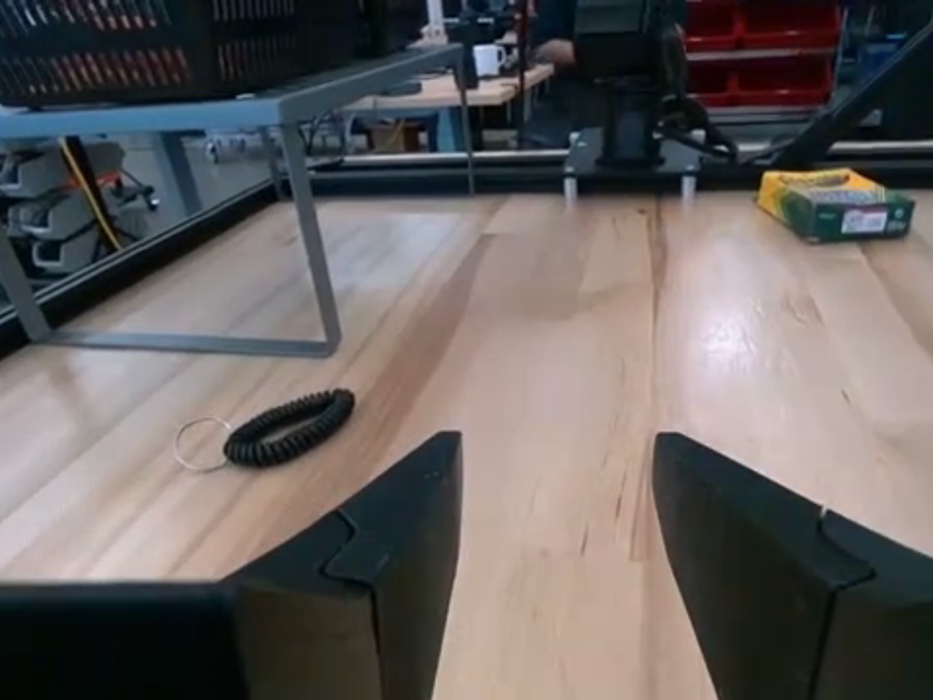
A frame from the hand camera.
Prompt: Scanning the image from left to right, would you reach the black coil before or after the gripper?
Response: before

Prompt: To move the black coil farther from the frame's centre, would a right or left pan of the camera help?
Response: right

